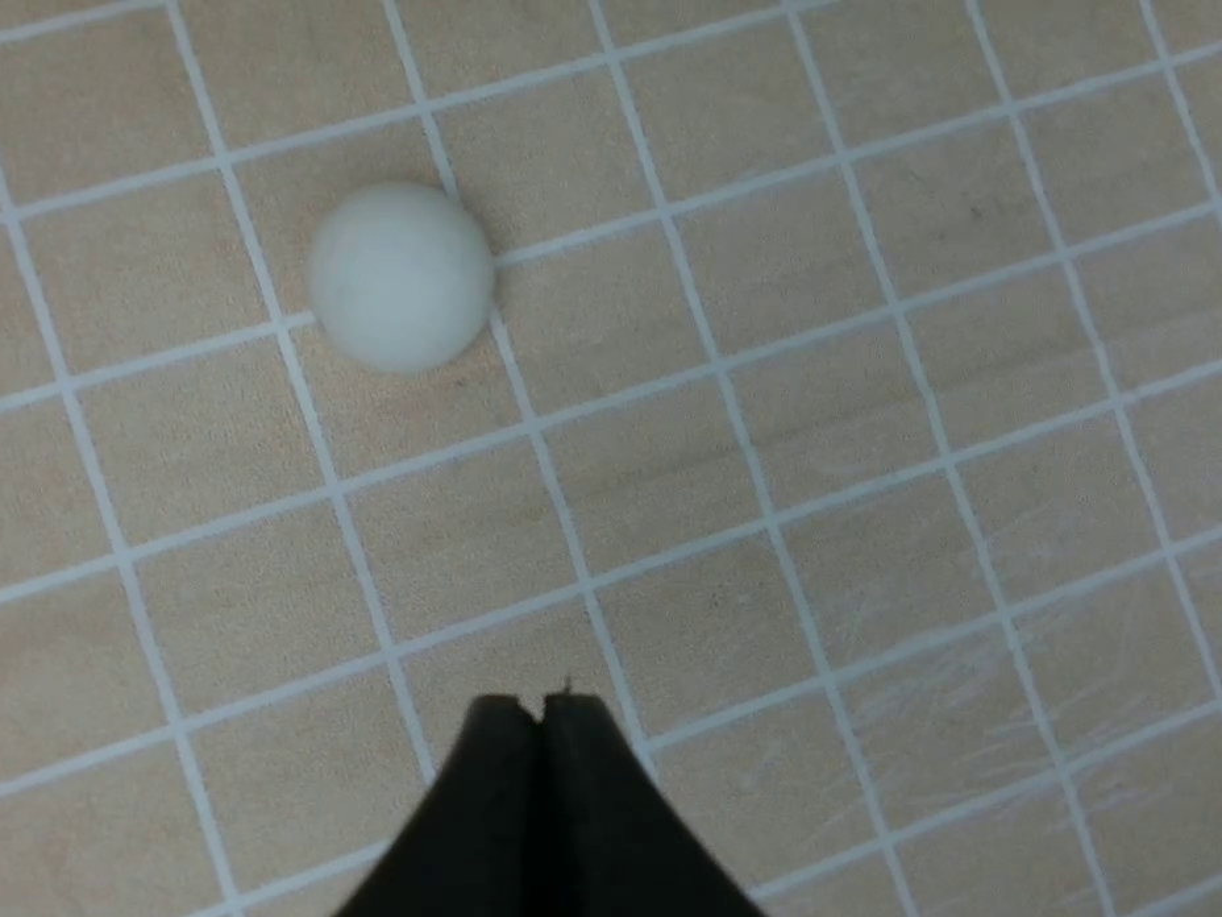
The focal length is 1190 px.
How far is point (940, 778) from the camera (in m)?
0.283
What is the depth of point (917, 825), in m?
0.281
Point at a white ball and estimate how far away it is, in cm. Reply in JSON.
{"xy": [403, 261], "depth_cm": 24.1}
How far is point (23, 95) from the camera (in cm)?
26.6
